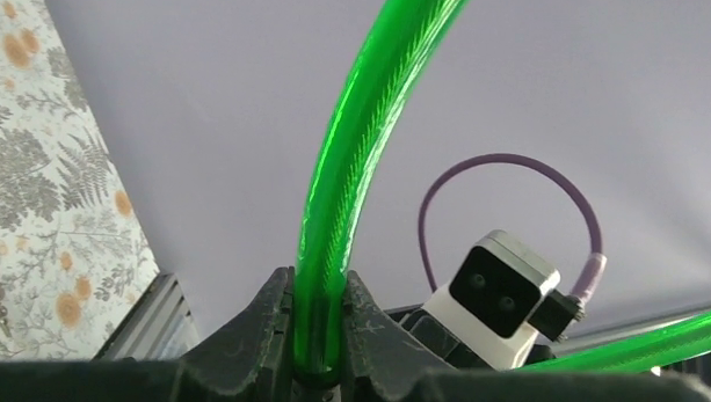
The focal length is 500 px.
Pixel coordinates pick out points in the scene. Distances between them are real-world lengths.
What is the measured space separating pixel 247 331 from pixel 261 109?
0.668m

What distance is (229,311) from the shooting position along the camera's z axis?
0.825 metres

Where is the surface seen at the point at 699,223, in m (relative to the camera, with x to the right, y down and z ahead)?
(0.539, 0.035, 0.812)

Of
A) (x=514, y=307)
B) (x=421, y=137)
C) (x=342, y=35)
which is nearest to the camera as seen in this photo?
(x=514, y=307)

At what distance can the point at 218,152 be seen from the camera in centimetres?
74.4

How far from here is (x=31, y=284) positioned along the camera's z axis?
1.561ft

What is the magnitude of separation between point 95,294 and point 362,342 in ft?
1.935

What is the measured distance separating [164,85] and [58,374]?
749 mm

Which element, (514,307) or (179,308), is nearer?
(514,307)

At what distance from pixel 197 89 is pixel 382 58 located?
2.228 ft

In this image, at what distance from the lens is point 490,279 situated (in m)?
0.261

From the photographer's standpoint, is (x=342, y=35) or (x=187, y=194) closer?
(x=342, y=35)

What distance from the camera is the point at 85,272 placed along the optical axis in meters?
0.570

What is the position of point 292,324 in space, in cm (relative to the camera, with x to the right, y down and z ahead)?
(-1.4, 2.8, 11.1)

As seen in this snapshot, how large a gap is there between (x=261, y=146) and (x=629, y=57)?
540mm

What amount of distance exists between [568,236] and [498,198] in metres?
0.135

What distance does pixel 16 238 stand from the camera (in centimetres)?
47.4

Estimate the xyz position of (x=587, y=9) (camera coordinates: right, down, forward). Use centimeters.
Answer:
(31.6, -26.2, 70.7)

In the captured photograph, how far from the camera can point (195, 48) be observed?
69.9 cm

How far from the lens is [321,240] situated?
10.8 centimetres

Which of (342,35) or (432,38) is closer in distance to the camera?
(432,38)

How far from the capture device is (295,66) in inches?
28.11

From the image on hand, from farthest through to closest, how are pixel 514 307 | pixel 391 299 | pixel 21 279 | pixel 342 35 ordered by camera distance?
pixel 391 299, pixel 342 35, pixel 21 279, pixel 514 307
